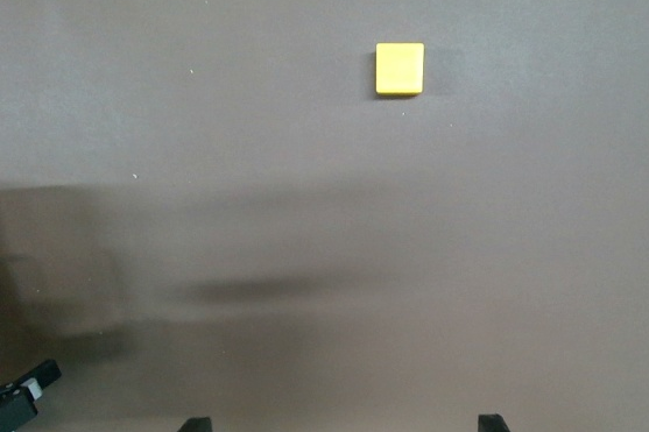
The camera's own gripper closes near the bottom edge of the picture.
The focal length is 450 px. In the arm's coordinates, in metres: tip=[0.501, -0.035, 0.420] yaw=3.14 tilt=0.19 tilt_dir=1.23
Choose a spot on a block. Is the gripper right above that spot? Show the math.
Block: at (400, 59)
Going straight down, the gripper lands at: (384, 209)
Offset right in the image ~ 0.020 m
Offset up in the image ~ 0.170 m
Image right, in the arm's axes = (cos(yaw), sin(yaw)) = (cos(3.14), sin(3.14)) = (-1.000, 0.002)
Image up, in the arm's axes = (-sin(yaw), cos(yaw)) = (-0.002, -1.000)
Move = offset right * image right + offset up * image up = 0.020 * (-1.000, 0.002) + 0.170 * (-0.002, -1.000) = (-0.020, -0.170) m
Goal = tip + move = (0.501, -0.035) + (-0.020, -0.170) = (0.481, -0.205) m
Length of the move = sqrt((-0.020)**2 + (-0.170)**2) = 0.171 m
Lined up (within 0.02 m)? 0.171 >= 0.02, so no
